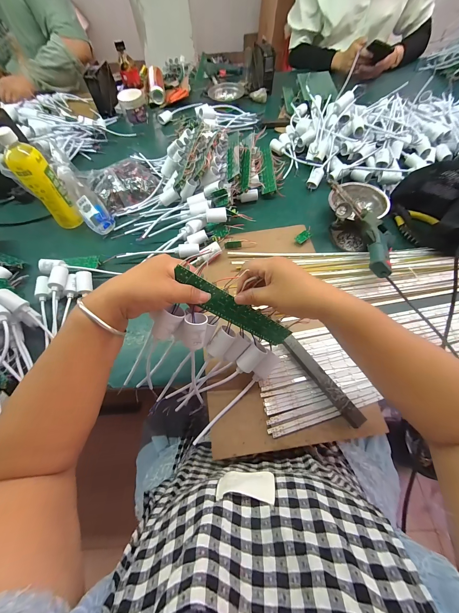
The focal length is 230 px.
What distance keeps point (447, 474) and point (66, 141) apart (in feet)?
3.54

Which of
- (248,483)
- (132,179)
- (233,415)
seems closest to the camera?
(248,483)

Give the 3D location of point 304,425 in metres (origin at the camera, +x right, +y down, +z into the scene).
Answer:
(0.114, 0.181, 0.353)

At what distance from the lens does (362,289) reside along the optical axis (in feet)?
1.48

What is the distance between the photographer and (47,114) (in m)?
0.75

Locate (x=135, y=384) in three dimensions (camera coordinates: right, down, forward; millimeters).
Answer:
(-161, 134, 401)

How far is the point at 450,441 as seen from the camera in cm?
22.9

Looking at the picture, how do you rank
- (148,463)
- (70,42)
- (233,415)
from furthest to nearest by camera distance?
(70,42) > (148,463) > (233,415)

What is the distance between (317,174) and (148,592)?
74.9cm

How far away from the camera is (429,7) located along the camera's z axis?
81.2 cm

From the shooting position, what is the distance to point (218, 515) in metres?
0.21

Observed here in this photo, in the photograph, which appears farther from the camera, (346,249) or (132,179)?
(132,179)

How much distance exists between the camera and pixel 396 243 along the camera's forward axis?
528 millimetres

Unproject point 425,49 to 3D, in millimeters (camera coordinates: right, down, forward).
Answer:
(760, -995, 902)

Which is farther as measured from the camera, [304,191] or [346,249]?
[304,191]

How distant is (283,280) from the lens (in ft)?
0.87

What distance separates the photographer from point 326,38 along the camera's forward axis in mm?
897

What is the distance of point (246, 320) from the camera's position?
33.6 centimetres

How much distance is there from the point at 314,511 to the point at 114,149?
988 mm

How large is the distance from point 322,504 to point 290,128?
2.830 feet

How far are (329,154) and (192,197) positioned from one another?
1.300 ft

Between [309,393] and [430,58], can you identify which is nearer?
[309,393]

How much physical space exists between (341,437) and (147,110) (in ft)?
3.70
